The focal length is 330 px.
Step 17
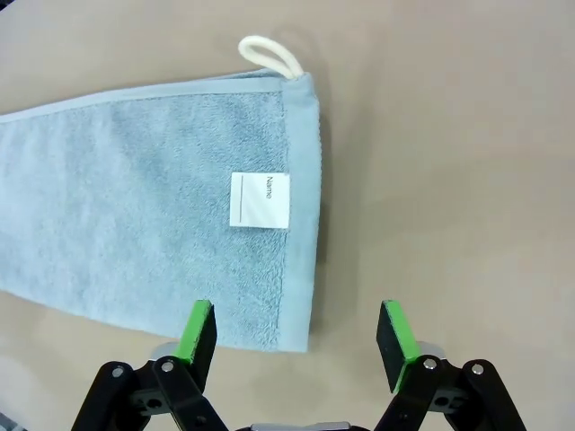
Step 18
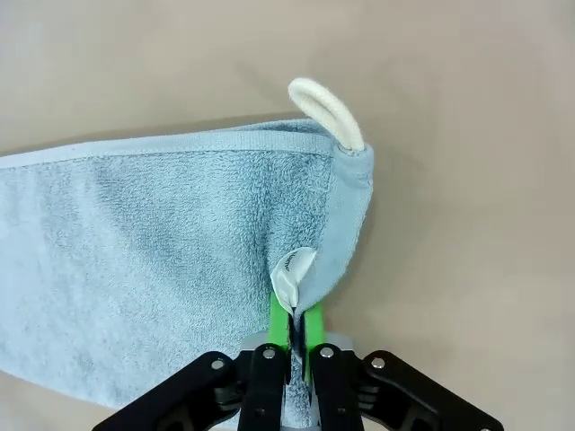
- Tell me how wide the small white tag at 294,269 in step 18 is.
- 0.5 in
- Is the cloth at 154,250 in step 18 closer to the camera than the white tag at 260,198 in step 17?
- yes
